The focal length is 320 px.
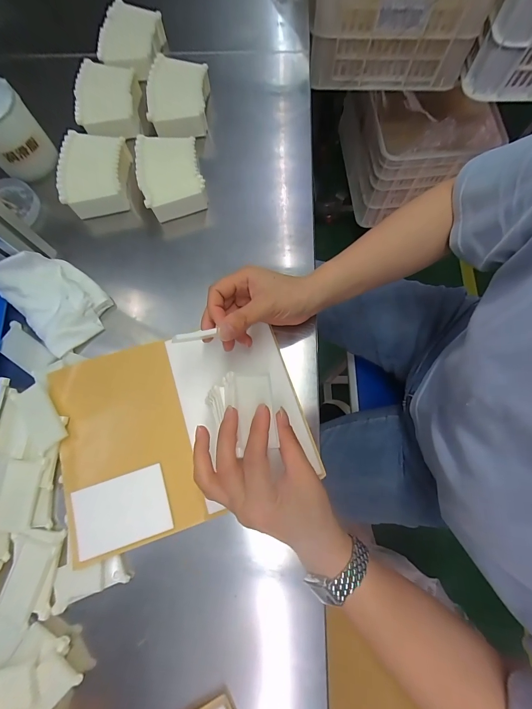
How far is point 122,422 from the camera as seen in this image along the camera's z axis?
372 millimetres

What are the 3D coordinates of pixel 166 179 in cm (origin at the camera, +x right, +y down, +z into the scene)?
(-13.2, -23.3, 42.5)

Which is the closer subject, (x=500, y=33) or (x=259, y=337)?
(x=259, y=337)

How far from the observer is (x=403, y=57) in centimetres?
63.1

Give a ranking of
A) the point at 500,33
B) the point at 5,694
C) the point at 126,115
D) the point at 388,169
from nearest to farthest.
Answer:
the point at 5,694
the point at 126,115
the point at 500,33
the point at 388,169

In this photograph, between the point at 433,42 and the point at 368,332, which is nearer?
the point at 368,332

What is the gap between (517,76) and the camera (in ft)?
2.063

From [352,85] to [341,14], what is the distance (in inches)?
5.31

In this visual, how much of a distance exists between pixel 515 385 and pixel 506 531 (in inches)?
4.13

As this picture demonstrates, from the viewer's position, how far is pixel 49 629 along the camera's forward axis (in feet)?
1.037

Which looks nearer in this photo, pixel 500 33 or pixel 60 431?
pixel 60 431

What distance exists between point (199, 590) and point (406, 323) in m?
0.444

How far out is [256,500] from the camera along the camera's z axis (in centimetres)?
26.3

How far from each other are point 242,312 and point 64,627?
36.7 cm

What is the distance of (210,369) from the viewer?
0.383 metres

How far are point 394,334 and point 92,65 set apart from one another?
0.626 m

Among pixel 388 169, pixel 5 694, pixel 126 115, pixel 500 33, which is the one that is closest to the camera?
pixel 5 694

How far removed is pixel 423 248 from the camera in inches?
15.05

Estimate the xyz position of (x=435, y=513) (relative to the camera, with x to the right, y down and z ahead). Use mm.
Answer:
(271, 255, 511)

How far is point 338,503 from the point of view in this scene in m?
0.512

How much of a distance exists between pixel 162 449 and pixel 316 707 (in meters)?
0.285

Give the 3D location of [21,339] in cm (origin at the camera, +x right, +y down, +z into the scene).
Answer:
(-31.1, -1.9, 40.6)

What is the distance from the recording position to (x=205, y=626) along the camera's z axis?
0.318 m
